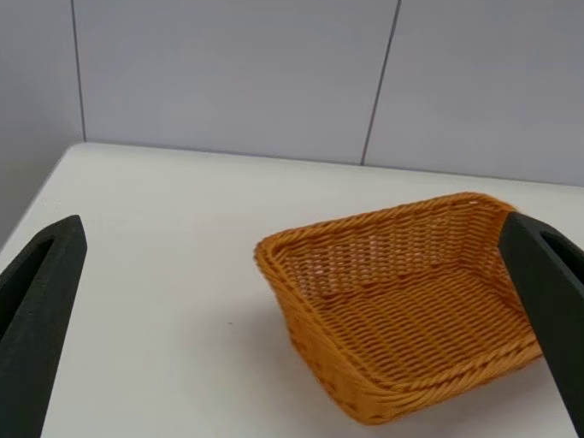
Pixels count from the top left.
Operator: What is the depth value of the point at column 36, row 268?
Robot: 9.9 centimeters
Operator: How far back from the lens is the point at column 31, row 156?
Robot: 77.4 centimeters
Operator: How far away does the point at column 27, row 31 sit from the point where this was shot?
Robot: 67.9 centimeters
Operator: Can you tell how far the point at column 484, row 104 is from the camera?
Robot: 77.0 centimeters
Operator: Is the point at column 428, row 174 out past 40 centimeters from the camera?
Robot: yes
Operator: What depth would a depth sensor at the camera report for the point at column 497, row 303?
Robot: 57.8 centimeters
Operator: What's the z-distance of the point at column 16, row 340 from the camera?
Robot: 8.1 centimeters
